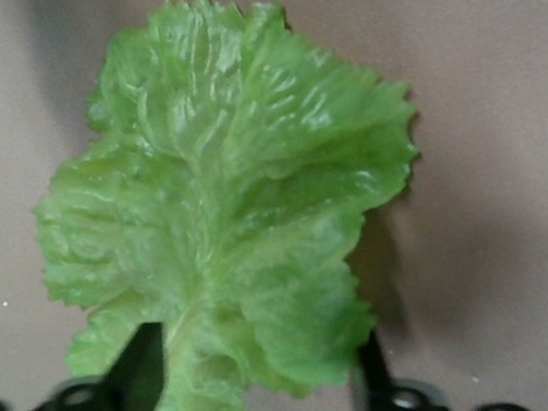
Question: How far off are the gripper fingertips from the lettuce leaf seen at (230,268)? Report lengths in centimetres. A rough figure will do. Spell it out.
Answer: Four centimetres.

